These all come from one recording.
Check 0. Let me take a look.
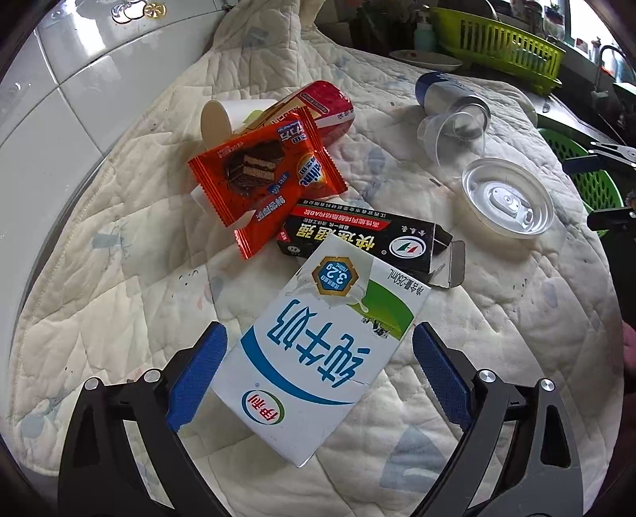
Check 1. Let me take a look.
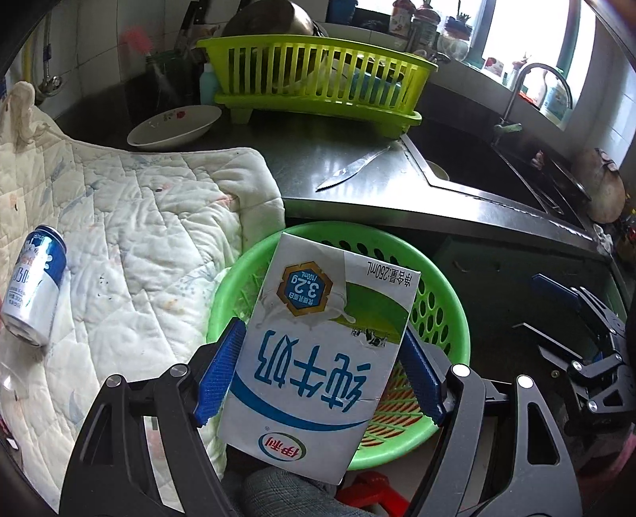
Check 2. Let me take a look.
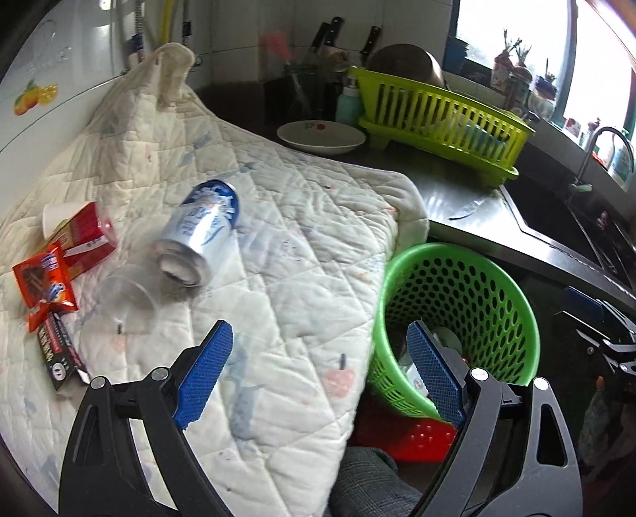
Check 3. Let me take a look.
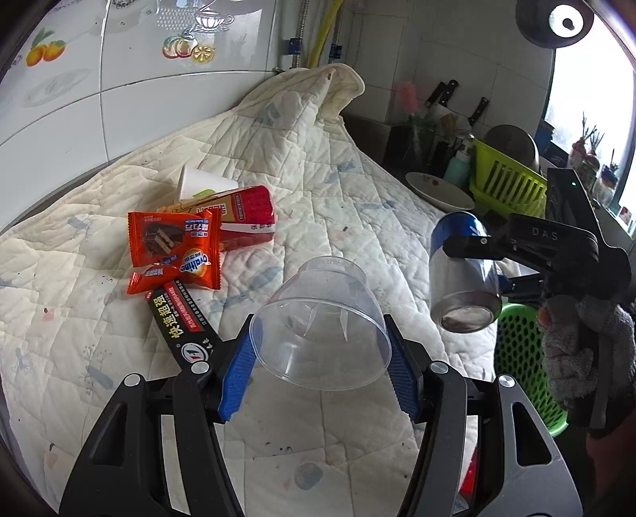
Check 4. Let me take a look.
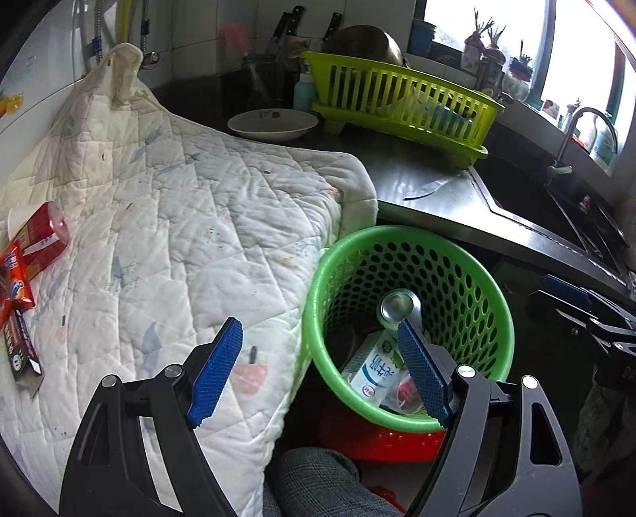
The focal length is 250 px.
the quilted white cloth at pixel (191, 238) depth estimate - 0.229m.
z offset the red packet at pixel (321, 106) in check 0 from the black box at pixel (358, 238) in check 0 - 0.044m.
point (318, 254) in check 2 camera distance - 0.261m.
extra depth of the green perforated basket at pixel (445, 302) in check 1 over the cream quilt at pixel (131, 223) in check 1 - 0.052m.
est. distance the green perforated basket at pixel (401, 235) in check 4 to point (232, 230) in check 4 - 0.228m.
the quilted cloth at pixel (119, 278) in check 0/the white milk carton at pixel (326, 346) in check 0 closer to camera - The white milk carton.
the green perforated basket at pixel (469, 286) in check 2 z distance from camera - 0.369m.
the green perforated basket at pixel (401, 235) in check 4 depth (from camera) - 0.336m.
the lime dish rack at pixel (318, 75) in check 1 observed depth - 0.332m.
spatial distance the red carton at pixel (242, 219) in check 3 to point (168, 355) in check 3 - 0.162m.
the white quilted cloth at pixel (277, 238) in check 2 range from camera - 0.273m.
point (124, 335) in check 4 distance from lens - 0.152m.
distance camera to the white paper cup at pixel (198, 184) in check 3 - 0.277m.
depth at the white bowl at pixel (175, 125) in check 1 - 0.377m.
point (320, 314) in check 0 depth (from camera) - 0.114m.
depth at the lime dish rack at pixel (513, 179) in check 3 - 0.425m.
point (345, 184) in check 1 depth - 0.309m.
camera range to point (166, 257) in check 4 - 0.212m.
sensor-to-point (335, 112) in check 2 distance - 0.609m.
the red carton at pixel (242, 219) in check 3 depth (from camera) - 0.259m.
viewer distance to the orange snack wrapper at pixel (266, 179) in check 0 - 0.183m.
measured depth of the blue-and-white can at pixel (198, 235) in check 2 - 0.192m.
